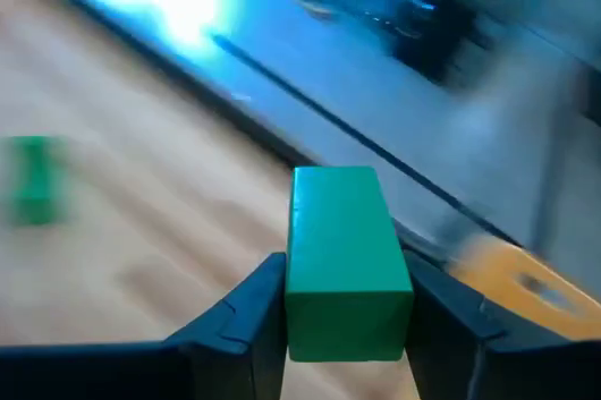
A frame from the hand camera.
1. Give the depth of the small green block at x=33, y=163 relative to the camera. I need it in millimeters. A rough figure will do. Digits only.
265
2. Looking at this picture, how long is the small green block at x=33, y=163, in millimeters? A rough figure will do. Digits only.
64
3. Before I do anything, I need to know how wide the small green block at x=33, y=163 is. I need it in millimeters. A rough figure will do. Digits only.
34
